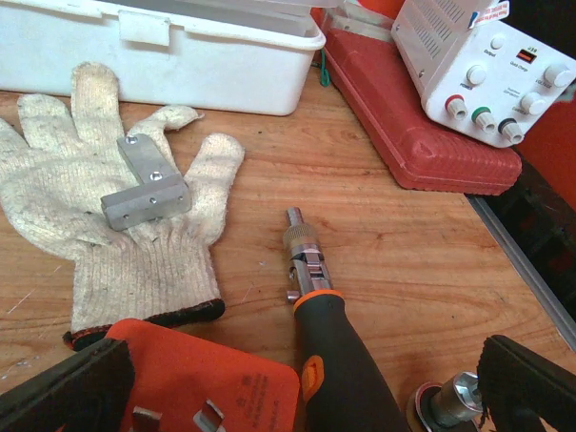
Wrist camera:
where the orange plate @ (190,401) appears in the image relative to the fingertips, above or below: Below
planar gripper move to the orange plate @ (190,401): 3 centimeters left and 2 centimeters down
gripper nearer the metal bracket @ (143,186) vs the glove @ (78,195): The metal bracket
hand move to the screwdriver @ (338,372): 1 centimeter right, 4 centimeters down and 3 centimeters forward
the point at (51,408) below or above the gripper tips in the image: Below
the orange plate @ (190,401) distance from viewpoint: 10 centimeters
